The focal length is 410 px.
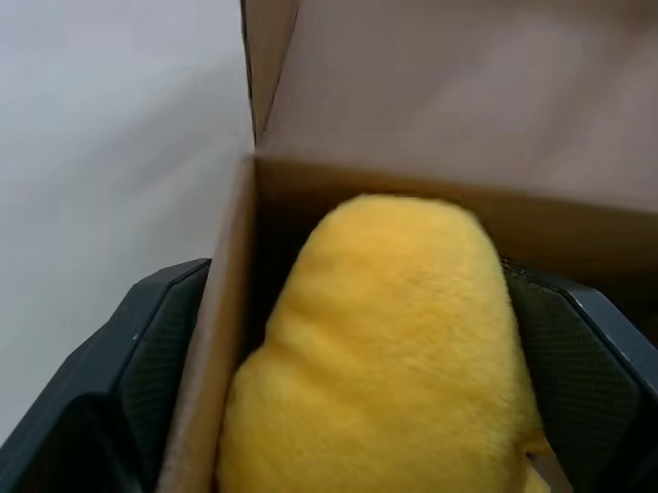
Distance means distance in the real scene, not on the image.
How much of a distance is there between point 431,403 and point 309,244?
4.0cm

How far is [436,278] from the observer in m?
0.074

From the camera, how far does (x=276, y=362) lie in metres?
0.072

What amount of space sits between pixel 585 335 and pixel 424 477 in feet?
0.113

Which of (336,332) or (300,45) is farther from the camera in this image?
(300,45)

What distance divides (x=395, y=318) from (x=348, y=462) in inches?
0.96

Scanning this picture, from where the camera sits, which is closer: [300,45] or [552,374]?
[552,374]

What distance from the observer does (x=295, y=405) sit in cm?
6.7

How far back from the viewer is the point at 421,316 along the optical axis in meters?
0.070

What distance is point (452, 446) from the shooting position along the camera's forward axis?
0.064 meters

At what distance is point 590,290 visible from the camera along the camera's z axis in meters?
0.071

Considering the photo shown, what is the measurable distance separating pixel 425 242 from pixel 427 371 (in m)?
0.025

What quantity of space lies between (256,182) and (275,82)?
2.9 cm

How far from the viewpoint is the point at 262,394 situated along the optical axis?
0.069m

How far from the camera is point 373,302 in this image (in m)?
0.073

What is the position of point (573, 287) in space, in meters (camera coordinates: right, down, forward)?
(0.044, 0.007, 0.073)

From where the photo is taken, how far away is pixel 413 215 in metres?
0.085

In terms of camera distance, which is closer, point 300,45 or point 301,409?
point 301,409

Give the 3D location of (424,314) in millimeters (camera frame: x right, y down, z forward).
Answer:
(17, 12, 70)

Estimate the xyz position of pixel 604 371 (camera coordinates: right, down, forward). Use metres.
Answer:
(0.042, 0.019, 0.061)

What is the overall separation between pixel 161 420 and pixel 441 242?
0.058 m
